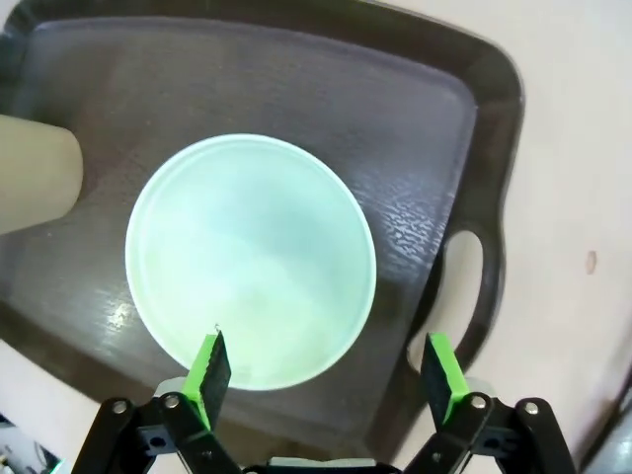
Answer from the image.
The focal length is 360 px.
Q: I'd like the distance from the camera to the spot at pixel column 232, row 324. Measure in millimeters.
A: 171 millimeters.
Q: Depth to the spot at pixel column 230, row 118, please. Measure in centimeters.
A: 19.2 centimeters.
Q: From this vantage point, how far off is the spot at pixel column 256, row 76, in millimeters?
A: 188 millimeters.
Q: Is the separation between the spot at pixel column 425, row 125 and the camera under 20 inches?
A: Yep.
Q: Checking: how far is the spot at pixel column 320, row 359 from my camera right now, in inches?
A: 6.1 inches.
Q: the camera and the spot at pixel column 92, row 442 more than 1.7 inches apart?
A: Yep.
